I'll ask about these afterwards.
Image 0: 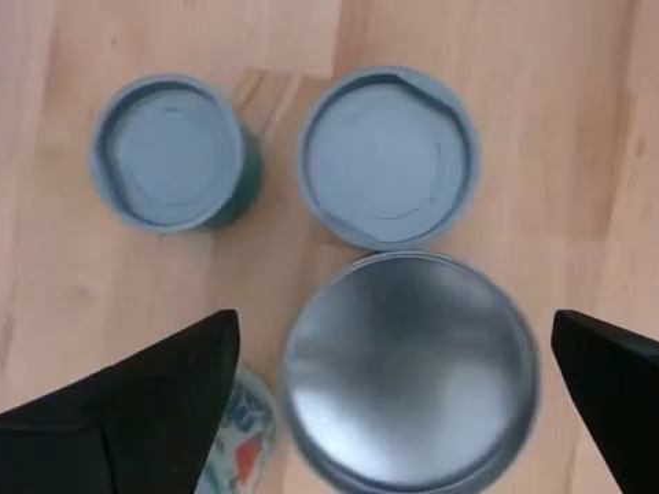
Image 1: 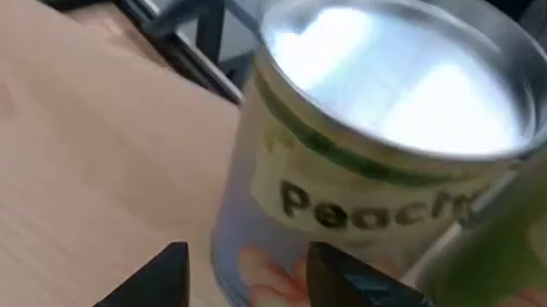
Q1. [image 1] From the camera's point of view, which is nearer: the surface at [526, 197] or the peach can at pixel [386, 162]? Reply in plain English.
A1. The peach can at pixel [386, 162] is the nearer one.

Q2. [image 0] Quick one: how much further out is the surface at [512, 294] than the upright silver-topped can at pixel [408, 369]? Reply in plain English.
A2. About 9 cm further away.

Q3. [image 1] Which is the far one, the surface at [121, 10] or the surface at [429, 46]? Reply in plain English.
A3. The surface at [121, 10], it's more distant.

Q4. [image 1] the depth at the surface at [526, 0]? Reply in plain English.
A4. About 211 cm.

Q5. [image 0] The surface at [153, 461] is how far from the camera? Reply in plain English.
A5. Estimated at 7 cm.

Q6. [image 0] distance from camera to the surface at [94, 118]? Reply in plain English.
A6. I'd say 22 cm.

